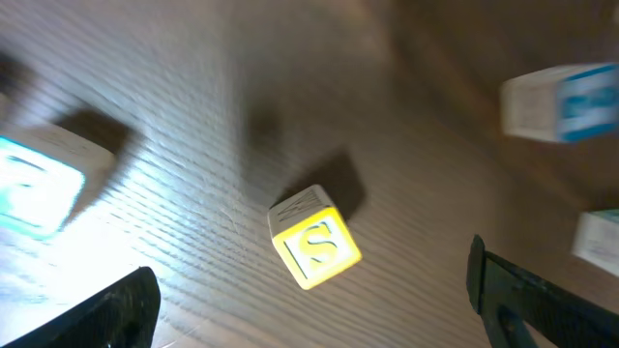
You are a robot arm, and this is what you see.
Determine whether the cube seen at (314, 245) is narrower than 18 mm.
No
